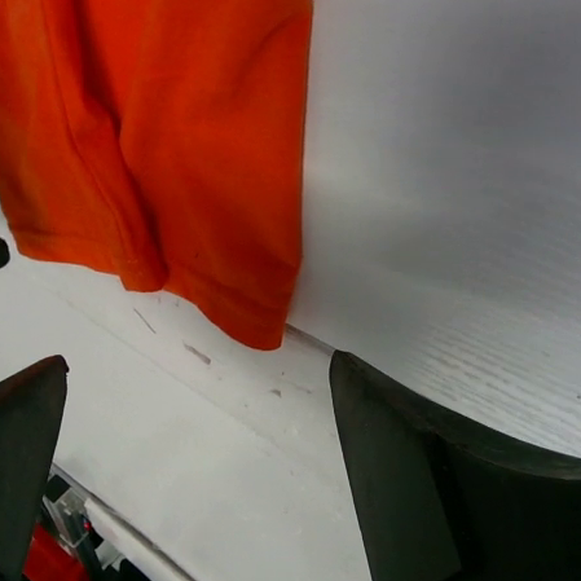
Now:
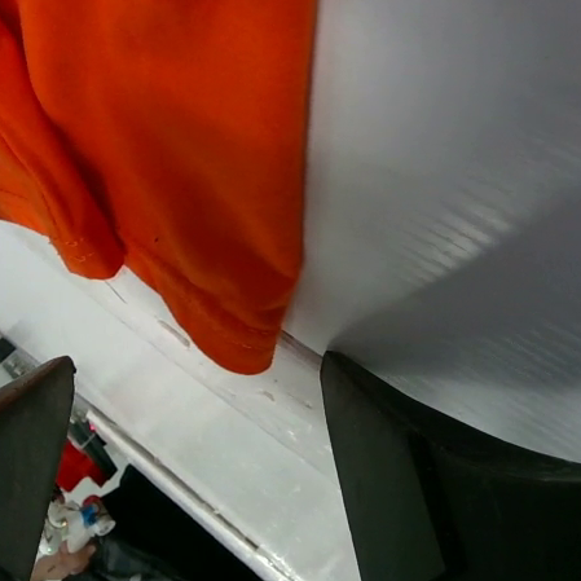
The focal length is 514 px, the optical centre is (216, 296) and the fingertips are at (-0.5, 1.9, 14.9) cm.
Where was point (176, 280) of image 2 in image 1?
[209, 285]
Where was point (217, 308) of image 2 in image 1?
[240, 298]
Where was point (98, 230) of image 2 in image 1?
[152, 255]
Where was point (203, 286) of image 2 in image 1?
[230, 284]
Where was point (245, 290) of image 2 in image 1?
[261, 280]
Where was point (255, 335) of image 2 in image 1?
[268, 314]
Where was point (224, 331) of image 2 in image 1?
[245, 316]
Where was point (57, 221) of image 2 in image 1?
[124, 242]
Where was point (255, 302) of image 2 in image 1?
[269, 288]
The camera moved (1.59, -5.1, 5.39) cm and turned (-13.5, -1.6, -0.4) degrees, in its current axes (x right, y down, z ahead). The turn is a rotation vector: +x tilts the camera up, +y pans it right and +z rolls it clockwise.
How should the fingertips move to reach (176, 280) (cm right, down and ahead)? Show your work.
Match in image 1: (209, 285)
Lens distortion: small
Corrected for the turn = (209, 285) rotated by (13.5, 1.6, 0.4) degrees = (224, 161)
Disparity in y = 161 − 280 = -119 px
Pixels from centre = 161 − 296 = -135 px
Depth = (focal length × move down − pixels from centre × move ahead) ÷ disparity = (514 × (-5.1) − (-135) × 5.39) ÷ (-119) = (-2621.4 − (-727.65)) ÷ (-119) = -1893.75 ÷ (-119) = 15.9 cm
Right of the camera = (x − centre x) × depth ÷ focal length = (176 − 216) × 15.9 ÷ 514 = -1.2 cm
Down from the camera = (y − centre y) × depth ÷ focal length = (280 − 296) × 15.9 ÷ 514 = -0.5 cm
Offset = (right, down, depth) − fingertips = (-1.2, -0.5, 15.9) − (-0.5, 1.9, 14.9) = (-0.7, -2.4, 1.0) cm
Would the fingertips close on that exact spot? no
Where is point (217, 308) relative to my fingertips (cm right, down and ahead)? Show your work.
Match in image 1: (240, 298)
Lens distortion: small
Corrected for the turn = (240, 298) rotated by (13.5, 1.6, 0.4) degrees = (256, 175)
Disparity in y = 175 − 308 = -133 px
Pixels from centre = 175 − 296 = -121 px
Depth = (focal length × move down − pixels from centre × move ahead) ÷ disparity = (514 × (-5.1) − (-121) × 5.39) ÷ (-133) = (-2621.4 − (-652.19)) ÷ (-133) = -1969.21 ÷ (-133) = 14.8 cm
Right of the camera = (x − centre x) × depth ÷ focal length = (217 − 216) × 14.8 ÷ 514 = 0.0 cm
Down from the camera = (y − centre y) × depth ÷ focal length = (308 − 296) × 14.8 ÷ 514 = 0.3 cm
Offset = (right, down, depth) − fingertips = (0.0, 0.3, 14.8) − (-0.5, 1.9, 14.9) = (0.5, -1.6, -0.1) cm
Would the fingertips close on that exact spot? maybe
